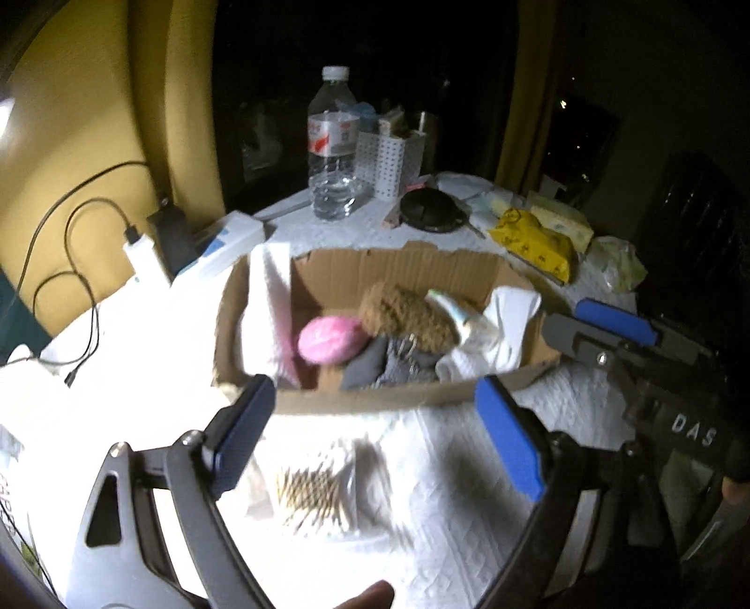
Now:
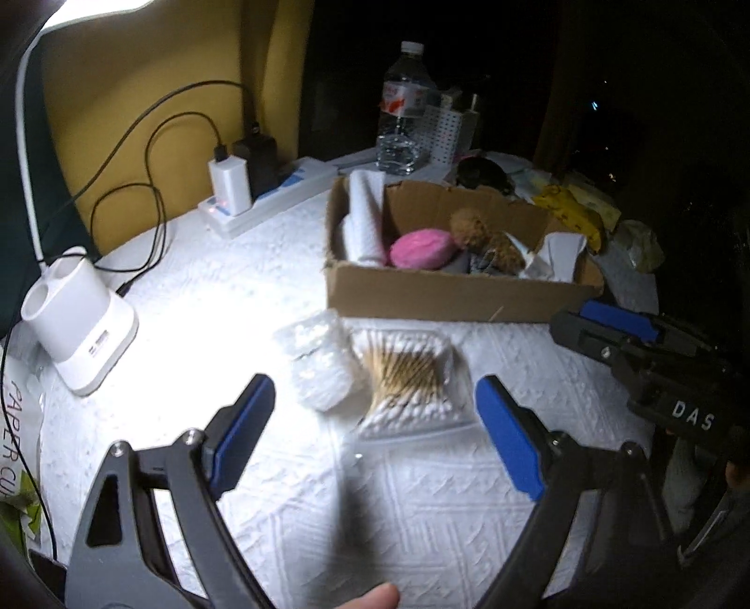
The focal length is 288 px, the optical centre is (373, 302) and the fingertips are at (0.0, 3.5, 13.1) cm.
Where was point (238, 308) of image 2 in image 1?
[153, 407]
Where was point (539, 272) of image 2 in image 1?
[481, 342]
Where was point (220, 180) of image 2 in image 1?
[134, 264]
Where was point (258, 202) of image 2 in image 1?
[178, 278]
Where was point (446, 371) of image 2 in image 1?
[349, 485]
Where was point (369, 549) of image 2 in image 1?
out of view
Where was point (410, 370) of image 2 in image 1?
[305, 491]
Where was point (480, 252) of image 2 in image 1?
[397, 337]
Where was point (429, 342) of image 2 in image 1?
[328, 458]
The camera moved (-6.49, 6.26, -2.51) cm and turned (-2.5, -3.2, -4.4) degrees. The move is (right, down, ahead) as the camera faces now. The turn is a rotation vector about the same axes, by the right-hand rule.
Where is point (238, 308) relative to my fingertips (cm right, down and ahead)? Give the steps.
Same point in image 1: (153, 407)
Lens distortion: too large to triangulate
Estimated depth ≈ 22.8 cm
Right of the camera ≈ -11.6 cm
Down from the camera ≈ 0.5 cm
Offset = (right, down, depth) - fingertips = (-11.6, 0.5, 22.8) - (0.0, 3.5, 13.1) = (-11.6, -3.0, 9.7) cm
Between the fingers? no
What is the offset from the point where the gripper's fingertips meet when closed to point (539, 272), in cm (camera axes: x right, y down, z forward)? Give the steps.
Same point in image 1: (481, 342)
Lens distortion: too large to triangulate
Estimated depth ≈ 25.4 cm
Right of the camera ≈ 16.8 cm
Down from the camera ≈ -3.0 cm
Offset = (right, down, depth) - fingertips = (16.8, -3.0, 25.4) - (0.0, 3.5, 13.1) = (16.8, -6.5, 12.3) cm
Between the fingers? no
